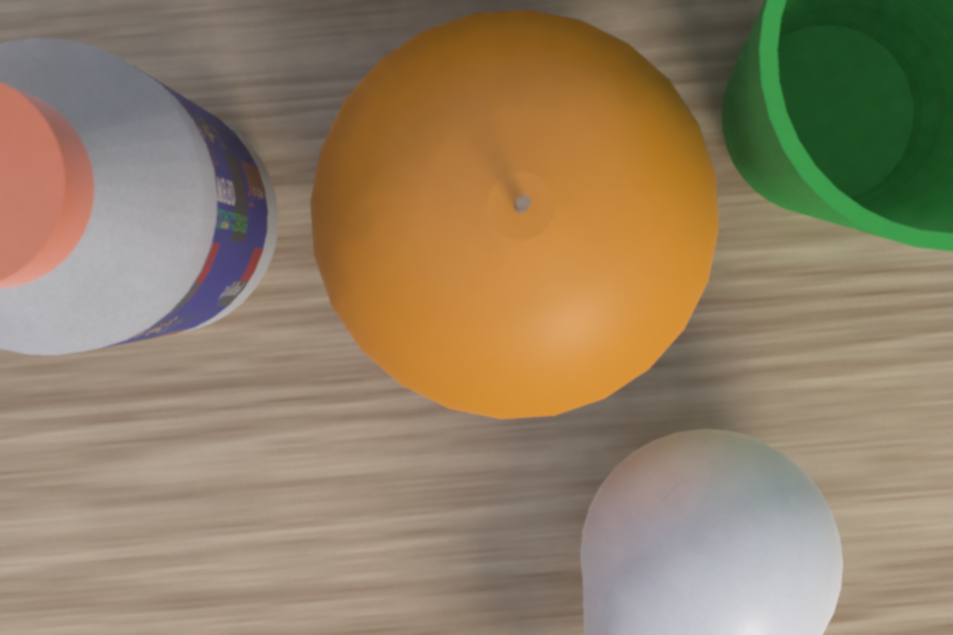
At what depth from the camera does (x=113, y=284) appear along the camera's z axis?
194mm

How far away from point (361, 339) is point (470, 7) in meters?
0.092

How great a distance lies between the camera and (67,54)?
19.8cm

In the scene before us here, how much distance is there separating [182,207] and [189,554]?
11.4 centimetres

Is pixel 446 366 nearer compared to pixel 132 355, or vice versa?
pixel 446 366

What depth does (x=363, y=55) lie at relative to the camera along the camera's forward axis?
0.923 feet

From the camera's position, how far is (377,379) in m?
0.284

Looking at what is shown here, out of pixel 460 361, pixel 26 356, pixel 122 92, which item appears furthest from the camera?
pixel 26 356

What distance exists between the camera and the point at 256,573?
0.937 ft

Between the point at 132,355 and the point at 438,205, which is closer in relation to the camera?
the point at 438,205

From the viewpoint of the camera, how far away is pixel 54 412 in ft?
0.932

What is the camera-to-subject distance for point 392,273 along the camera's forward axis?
215 mm

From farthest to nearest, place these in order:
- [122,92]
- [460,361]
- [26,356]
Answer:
[26,356] > [460,361] > [122,92]

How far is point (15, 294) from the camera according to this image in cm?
18.7

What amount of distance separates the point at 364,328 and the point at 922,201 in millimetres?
115

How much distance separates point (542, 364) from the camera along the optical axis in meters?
0.219

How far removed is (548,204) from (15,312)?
88 millimetres

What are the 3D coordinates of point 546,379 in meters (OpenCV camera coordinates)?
(0.013, 0.011, 0.222)

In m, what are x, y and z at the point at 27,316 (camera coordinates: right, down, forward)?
(-0.071, 0.000, 0.193)

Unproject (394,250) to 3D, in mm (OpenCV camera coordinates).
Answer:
(-14, -12, 214)

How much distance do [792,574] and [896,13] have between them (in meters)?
0.121

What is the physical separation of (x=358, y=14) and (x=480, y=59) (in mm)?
75

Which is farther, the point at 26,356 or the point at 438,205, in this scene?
the point at 26,356
